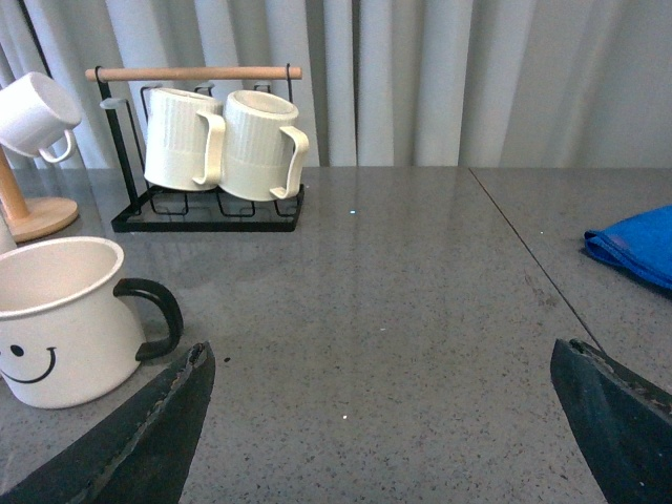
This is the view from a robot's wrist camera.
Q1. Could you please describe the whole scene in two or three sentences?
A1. A grey speckled surface holds several white mugs on the left, including one with a smiley face and a black handle, and two on a black wire rack with a wooden bar. A folded blue cloth lies at the right edge, and a pale curtain hangs behind. Two dark gripper fingers reach in from the bottom corners.

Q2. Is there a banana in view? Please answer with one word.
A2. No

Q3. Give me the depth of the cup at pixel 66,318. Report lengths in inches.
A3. 9.7

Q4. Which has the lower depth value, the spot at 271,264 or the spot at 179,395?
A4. spot at 179,395

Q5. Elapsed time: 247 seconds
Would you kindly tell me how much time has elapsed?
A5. 247 seconds

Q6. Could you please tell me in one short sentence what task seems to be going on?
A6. The gripper seems to be handling or arranging mugs around a rack and a stand.

